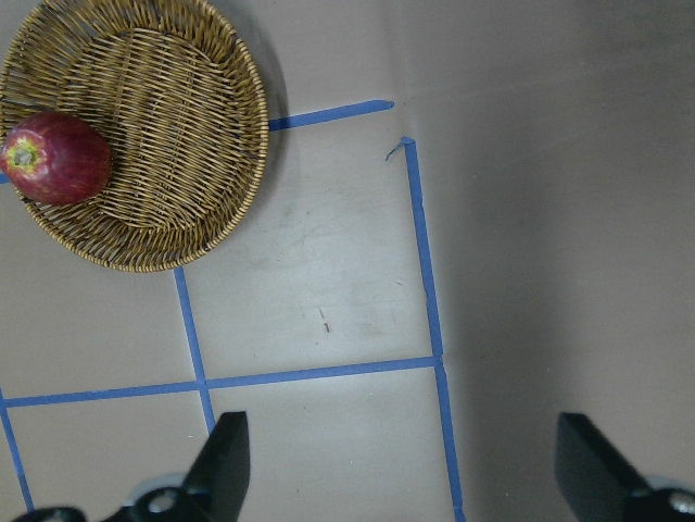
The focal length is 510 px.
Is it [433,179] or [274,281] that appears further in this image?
[274,281]

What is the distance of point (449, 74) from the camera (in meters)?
0.42

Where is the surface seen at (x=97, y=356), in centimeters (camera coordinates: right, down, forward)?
(-26.9, 9.8, 52.4)

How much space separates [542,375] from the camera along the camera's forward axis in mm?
465

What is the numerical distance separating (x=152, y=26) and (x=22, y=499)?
535 millimetres

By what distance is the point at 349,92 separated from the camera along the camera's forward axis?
43.9 cm

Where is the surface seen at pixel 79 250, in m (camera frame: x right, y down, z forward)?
(-0.254, -0.010, 0.464)

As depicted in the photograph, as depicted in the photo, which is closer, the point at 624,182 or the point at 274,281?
the point at 624,182

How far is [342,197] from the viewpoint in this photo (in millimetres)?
458

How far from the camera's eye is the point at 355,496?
1.686 feet

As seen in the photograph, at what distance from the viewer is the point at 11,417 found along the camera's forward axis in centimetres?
55.4

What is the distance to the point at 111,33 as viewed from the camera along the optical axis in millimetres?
451

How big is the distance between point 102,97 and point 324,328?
0.30 metres

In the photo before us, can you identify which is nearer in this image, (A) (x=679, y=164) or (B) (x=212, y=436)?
(B) (x=212, y=436)

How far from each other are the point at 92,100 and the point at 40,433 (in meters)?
0.36

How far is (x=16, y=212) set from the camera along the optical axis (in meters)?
0.50

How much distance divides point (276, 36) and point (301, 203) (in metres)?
0.14

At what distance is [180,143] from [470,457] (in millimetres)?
403

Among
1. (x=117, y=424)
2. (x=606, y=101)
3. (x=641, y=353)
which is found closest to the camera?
(x=606, y=101)

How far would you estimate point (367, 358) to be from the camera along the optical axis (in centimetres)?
48.5

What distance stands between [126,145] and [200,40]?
119mm

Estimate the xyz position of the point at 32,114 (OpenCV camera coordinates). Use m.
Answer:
(-0.299, -0.134, 0.463)

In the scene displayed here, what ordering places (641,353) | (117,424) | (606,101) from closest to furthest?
(606,101) → (641,353) → (117,424)
